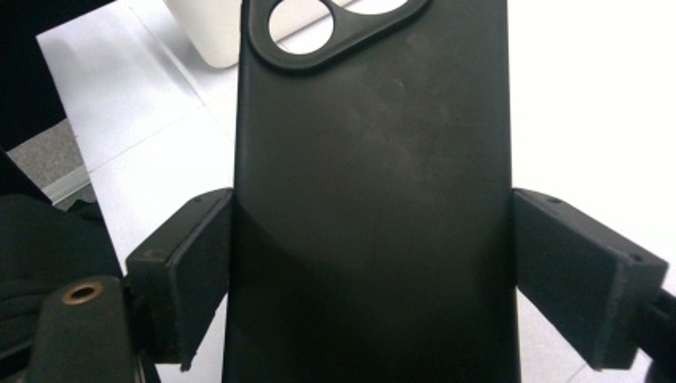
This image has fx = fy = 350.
Q1. Checking: how far is pixel (498, 59) from pixel (275, 58)?
Options: 6 cm | 10 cm
A1. 6 cm

Q2. Work out how far pixel (150, 192) is from the camera's viewpoint.
Options: 13 cm | 26 cm
A2. 26 cm

Q3. Compute the depth of pixel (295, 109) in camera coordinates.
Options: 8 cm | 6 cm
A3. 8 cm

Q4. How long would a straight line from the case located at (375, 177) to pixel (356, 86) be?
Options: 5 cm | 2 cm
A4. 2 cm

